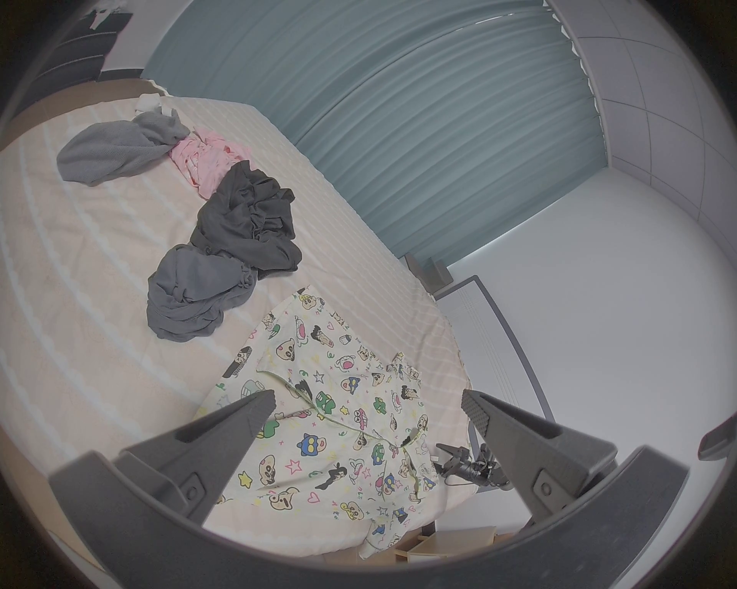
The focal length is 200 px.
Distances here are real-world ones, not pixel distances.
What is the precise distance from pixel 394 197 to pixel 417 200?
0.195 m

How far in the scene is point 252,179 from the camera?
13.85 inches

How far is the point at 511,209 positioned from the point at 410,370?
68.35 inches

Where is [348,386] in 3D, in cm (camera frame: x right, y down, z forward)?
(-4.3, 20.3, 41.3)

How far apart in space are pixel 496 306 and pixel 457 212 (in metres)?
0.836

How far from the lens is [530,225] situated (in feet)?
4.733

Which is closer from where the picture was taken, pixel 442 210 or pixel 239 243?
pixel 239 243

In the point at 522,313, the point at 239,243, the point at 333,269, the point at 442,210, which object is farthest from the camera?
the point at 442,210

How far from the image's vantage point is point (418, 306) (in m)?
1.132

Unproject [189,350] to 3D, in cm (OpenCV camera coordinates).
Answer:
(-24.5, 7.7, 20.9)

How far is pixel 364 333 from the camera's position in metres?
0.591

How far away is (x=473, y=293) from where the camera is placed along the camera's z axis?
149.1cm

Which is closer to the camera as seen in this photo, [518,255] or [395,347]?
[395,347]

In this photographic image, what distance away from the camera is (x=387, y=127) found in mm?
1098

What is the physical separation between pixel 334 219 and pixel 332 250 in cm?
24.4

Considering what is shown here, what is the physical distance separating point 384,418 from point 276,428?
11.21 inches

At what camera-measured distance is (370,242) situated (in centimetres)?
112.4

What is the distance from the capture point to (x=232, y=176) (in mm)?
320

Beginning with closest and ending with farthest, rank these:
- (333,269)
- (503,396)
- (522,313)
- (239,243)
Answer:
(239,243)
(333,269)
(503,396)
(522,313)

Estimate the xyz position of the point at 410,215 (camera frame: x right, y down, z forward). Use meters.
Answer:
(0.349, -0.654, 1.561)

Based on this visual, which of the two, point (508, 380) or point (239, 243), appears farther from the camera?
point (508, 380)

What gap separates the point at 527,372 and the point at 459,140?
5.236ft

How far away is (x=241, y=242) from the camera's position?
0.281 metres
